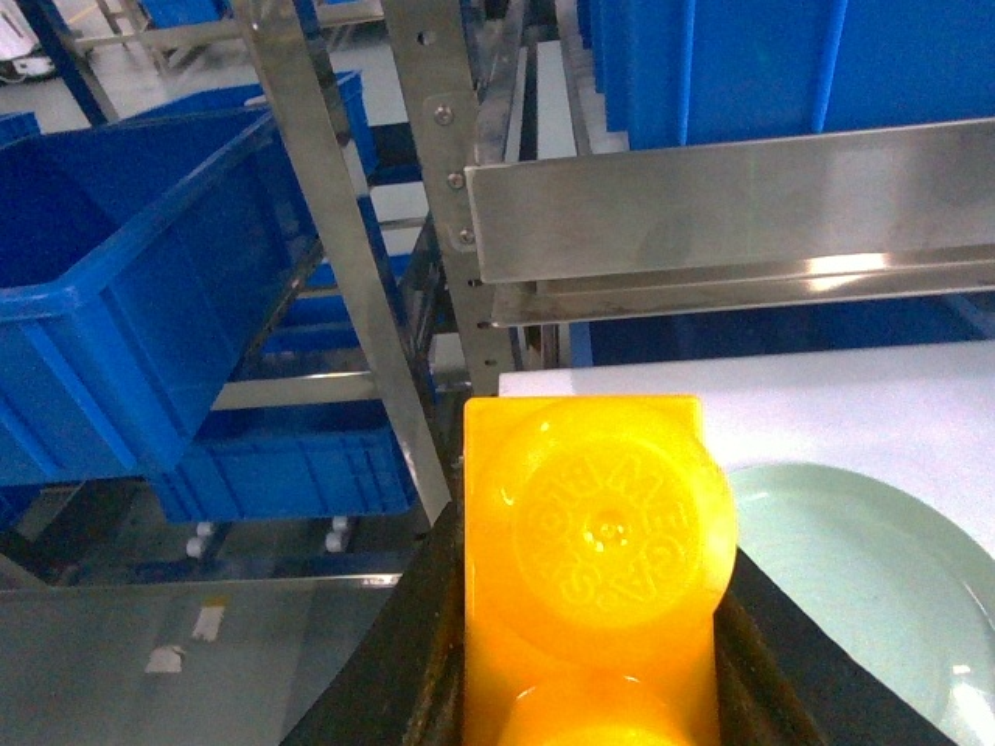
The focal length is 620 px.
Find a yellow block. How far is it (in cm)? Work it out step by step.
Pixel: (602, 513)
Edges: (465, 571), (731, 571)
Apparent span = 731 - 465 = 266 px
Physical span ≈ 3.0 cm
Depth = focal length · physical span / apparent span = 620 · 3.0 / 266 = 7.0 cm
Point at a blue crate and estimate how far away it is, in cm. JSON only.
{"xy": [160, 233], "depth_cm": 47.5}
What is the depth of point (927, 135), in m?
0.296
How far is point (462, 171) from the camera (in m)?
0.458
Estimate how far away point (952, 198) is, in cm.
31.6
